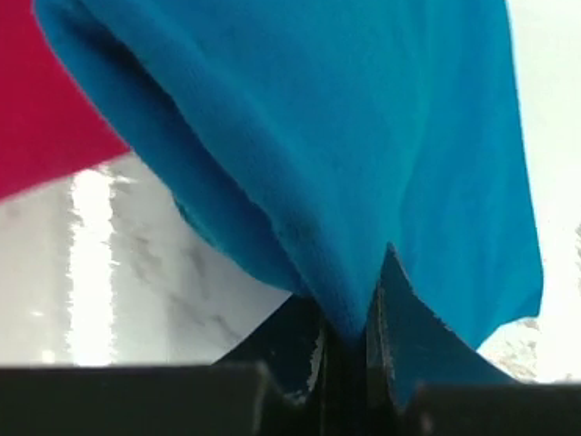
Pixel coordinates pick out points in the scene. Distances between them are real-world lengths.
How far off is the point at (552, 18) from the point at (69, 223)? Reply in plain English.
The point at (552, 18) lies at a distance from the point at (69, 223) of about 245 millimeters.

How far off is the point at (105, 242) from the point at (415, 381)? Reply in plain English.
The point at (105, 242) lies at a distance from the point at (415, 381) of about 224 millimeters.

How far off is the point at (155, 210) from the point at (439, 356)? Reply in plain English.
The point at (155, 210) lies at a distance from the point at (439, 356) of about 211 millimeters.

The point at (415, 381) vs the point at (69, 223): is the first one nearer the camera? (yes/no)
Yes

